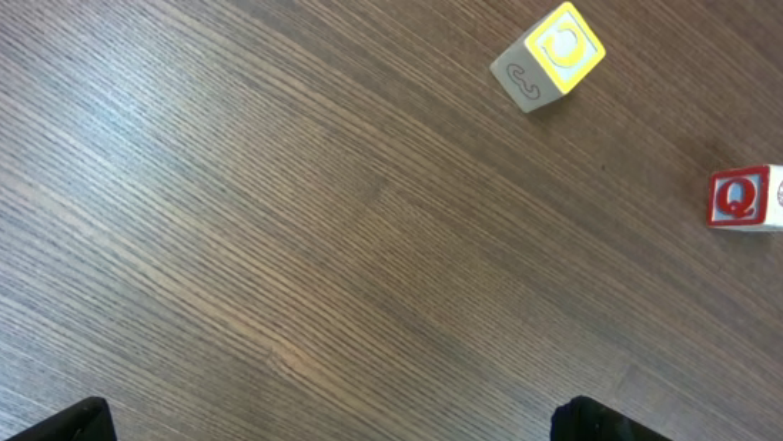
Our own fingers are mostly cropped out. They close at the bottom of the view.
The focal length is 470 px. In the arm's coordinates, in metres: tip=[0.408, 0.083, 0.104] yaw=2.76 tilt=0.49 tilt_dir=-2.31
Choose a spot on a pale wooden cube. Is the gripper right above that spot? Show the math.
Pale wooden cube: pixel (551, 57)
Where the gripper would land: (293, 331)
Offset right in the picture ≈ 0.107 m
Offset up in the picture ≈ 0.120 m
Picture right, in the arm's axes = (cos(yaw), sin(yaw)) = (cos(2.76), sin(2.76)) = (-0.928, 0.372)
Picture up, in the arm's axes = (-sin(yaw), cos(yaw)) = (-0.372, -0.928)
Move = offset right × picture right + offset up × picture up = 0.107 × (-0.928, 0.372) + 0.120 × (-0.372, -0.928) = (-0.144, -0.072) m
Target = tip + move = (0.408, 0.083) + (-0.144, -0.072) = (0.264, 0.011) m
Length of the move = √((-0.144)² + (-0.072)²) = 0.161 m
Lined up (within 0.02 m)? 0.161 ≥ 0.02, so no
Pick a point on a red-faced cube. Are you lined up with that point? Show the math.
Red-faced cube: pixel (755, 191)
Where the gripper would land: (293, 331)
Offset right in the picture ≈ 0.226 m
Offset up in the picture ≈ 0.067 m
Picture right, in the arm's axes = (cos(yaw), sin(yaw)) = (cos(2.76), sin(2.76)) = (-0.928, 0.372)
Picture up, in the arm's axes = (-sin(yaw), cos(yaw)) = (-0.372, -0.928)
Move = offset right × picture right + offset up × picture up = 0.226 × (-0.928, 0.372) + 0.067 × (-0.372, -0.928) = (-0.235, 0.022) m
Target = tip + move = (0.408, 0.083) + (-0.235, 0.022) = (0.173, 0.105) m
Length of the move = √((-0.235)² + 0.022²) = 0.236 m
Lined up (within 0.02 m)? 0.236 ≥ 0.02, so no
